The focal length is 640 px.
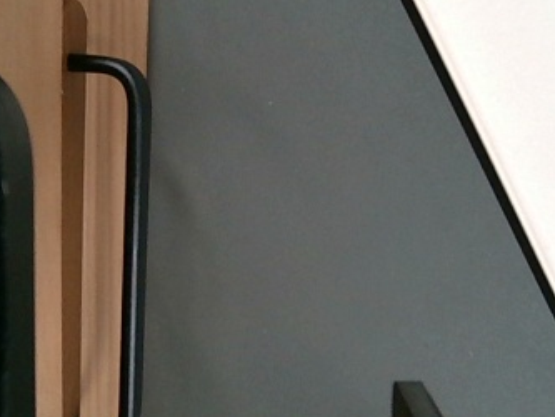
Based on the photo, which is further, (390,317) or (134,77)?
(390,317)

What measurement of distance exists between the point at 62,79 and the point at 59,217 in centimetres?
5.3

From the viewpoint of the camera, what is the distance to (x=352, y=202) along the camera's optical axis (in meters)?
0.384

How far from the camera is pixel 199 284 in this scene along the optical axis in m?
0.402

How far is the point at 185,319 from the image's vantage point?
40.7 centimetres

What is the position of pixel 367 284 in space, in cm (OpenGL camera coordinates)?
(5.3, -4.5, -39.4)

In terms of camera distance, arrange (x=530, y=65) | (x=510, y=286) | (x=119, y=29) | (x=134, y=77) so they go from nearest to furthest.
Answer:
(x=134, y=77) < (x=119, y=29) < (x=530, y=65) < (x=510, y=286)

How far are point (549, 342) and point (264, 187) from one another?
19.2 centimetres

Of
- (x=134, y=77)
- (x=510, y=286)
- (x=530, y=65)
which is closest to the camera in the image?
(x=134, y=77)

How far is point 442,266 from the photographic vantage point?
388 mm

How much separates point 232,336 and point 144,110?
7.83 inches

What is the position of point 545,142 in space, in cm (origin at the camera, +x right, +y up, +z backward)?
(15.0, 3.7, -36.8)

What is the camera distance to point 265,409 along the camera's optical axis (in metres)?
0.416

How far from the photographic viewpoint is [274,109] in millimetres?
376

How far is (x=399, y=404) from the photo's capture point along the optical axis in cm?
13.4

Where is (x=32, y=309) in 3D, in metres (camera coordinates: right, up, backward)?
(-0.044, -0.018, -0.113)

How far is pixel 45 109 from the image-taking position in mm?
222

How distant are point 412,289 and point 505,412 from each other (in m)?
0.096

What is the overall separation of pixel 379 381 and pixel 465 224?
11.1 centimetres

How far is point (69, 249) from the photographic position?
0.847 feet

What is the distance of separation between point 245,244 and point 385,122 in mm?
111

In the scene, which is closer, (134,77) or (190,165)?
(134,77)

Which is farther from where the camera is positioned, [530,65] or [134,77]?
[530,65]
